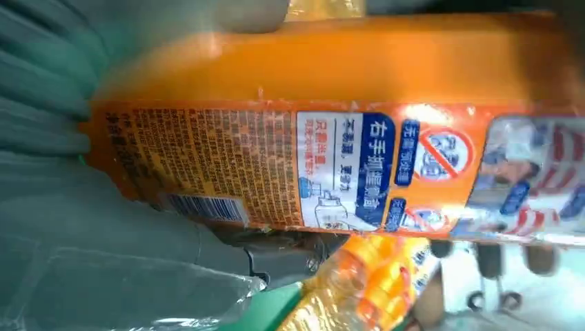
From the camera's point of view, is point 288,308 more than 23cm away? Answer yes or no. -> Yes.
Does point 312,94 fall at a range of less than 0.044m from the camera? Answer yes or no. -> No.
